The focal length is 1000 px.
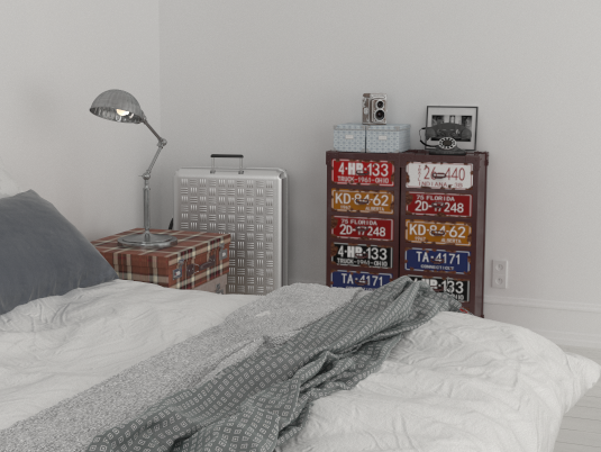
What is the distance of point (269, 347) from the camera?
9.21 feet

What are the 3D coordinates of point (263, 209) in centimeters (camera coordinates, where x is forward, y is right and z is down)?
(512, -19, -8)

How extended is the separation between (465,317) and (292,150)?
2217 millimetres

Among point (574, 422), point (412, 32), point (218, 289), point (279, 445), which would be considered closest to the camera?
point (279, 445)

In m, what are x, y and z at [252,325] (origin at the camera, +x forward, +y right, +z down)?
(2.93, -0.14, 0.29)

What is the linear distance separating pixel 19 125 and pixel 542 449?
2718 mm

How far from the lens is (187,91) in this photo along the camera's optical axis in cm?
545

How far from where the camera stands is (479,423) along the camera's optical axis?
7.87ft

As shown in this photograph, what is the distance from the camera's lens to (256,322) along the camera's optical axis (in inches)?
119

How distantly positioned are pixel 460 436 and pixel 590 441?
1578 mm

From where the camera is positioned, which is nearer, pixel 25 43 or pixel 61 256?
pixel 61 256

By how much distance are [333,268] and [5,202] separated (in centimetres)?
196

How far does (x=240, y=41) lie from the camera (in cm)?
530

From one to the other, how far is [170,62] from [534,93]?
197 centimetres

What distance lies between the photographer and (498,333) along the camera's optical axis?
3.14 metres

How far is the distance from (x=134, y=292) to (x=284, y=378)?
1072 mm

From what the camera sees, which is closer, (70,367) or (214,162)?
(70,367)

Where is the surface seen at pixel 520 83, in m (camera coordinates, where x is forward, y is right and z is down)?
(4.85, 1.06, -0.69)

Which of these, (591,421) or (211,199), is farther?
(211,199)

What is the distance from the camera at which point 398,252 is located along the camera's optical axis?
16.0 ft

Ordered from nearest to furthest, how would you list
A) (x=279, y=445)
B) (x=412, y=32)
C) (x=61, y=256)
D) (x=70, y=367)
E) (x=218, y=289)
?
(x=279, y=445)
(x=70, y=367)
(x=61, y=256)
(x=218, y=289)
(x=412, y=32)

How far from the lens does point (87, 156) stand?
484 centimetres

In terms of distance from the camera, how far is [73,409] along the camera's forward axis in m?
2.28
